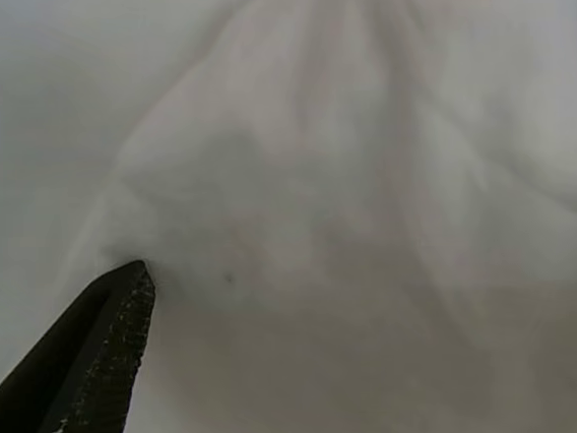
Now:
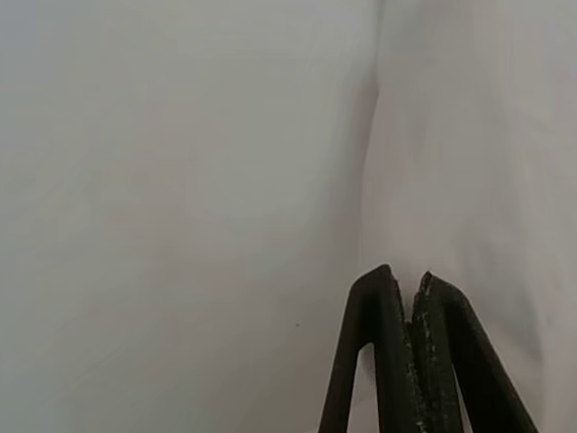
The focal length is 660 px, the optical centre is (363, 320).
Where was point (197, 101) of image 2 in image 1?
out of view
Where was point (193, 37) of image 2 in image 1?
out of view
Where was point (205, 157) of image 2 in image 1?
out of view
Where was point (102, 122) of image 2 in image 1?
out of view
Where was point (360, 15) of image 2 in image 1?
out of view
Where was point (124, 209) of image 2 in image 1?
out of view
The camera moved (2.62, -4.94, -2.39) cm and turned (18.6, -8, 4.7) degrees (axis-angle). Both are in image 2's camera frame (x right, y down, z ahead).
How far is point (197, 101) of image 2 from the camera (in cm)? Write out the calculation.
Match in image 1: out of view, so can't triangulate
Depth ~ 16.2 cm
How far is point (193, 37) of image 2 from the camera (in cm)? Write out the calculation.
Match in image 1: out of view, so can't triangulate
Depth ~ 16.5 cm
